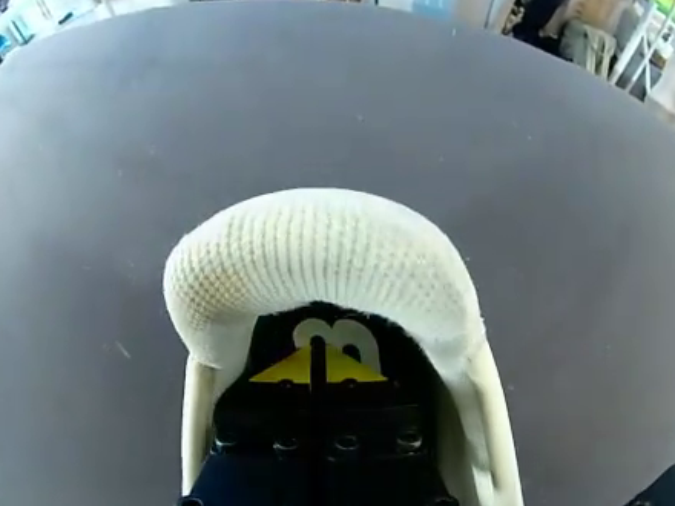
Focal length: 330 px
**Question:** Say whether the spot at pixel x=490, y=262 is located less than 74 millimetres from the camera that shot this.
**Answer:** no

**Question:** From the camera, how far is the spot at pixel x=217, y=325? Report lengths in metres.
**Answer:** 0.070 metres.

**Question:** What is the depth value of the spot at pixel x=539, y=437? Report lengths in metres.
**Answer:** It's about 0.121 metres away.

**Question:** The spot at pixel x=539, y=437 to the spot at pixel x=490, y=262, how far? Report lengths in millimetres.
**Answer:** ~98 millimetres

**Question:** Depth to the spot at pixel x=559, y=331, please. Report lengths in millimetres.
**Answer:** 140 millimetres or so.

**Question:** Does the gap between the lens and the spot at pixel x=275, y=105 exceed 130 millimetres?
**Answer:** yes

